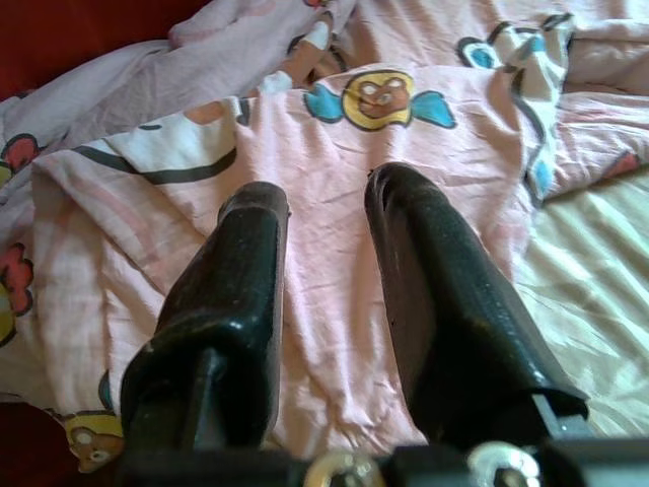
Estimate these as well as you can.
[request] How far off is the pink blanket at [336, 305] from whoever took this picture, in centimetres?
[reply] 29.2 centimetres
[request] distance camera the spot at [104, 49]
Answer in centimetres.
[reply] 42.3 centimetres
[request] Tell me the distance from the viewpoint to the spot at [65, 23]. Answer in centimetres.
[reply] 36.9 centimetres
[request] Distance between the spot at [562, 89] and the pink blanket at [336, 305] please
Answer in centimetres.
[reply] 33.9 centimetres
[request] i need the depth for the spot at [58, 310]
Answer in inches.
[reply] 11.8 inches
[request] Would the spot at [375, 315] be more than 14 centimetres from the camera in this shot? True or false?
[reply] true
